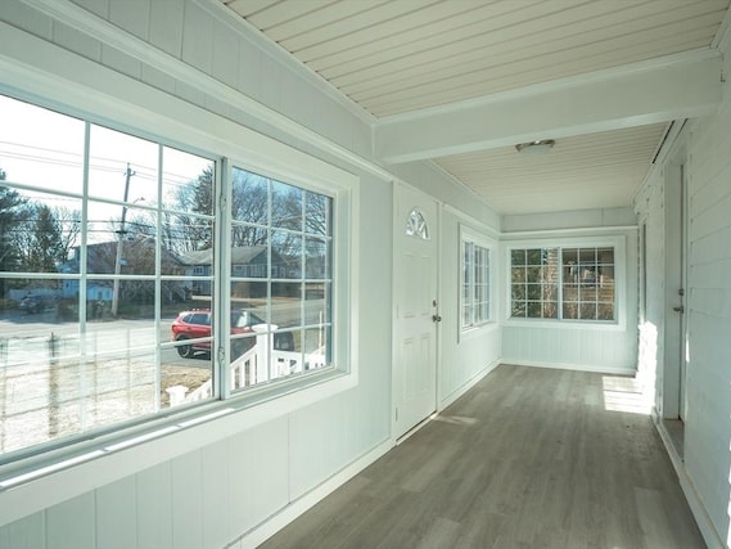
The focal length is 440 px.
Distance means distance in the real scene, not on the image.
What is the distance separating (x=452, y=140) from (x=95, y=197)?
2.25m

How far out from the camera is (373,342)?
3.35 metres

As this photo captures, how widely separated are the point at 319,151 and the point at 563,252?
572 cm

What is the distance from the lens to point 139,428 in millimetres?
1699

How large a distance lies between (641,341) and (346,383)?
4.79 meters

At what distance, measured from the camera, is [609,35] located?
2.17 metres

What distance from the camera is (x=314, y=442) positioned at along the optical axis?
8.77 ft

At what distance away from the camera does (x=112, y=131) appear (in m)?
1.65

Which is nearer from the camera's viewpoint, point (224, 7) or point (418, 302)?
point (224, 7)

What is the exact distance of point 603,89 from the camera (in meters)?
2.59

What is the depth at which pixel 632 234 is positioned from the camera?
6698mm

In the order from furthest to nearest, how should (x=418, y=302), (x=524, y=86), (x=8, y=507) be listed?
(x=418, y=302) → (x=524, y=86) → (x=8, y=507)

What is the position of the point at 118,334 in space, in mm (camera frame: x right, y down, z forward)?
(-962, 235, 1668)

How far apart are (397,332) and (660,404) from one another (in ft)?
8.67

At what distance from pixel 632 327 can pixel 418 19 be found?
20.7 ft

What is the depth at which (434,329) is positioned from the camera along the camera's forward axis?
455cm

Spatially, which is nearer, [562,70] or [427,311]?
[562,70]

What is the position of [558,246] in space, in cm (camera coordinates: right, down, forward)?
(312, -46, 721)

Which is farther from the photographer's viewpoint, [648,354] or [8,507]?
[648,354]

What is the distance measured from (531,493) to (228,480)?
196 cm

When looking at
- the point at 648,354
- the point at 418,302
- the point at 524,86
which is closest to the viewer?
the point at 524,86

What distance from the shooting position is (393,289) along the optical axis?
143 inches

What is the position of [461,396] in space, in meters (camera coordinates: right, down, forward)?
(1.16, 1.47, 5.32)
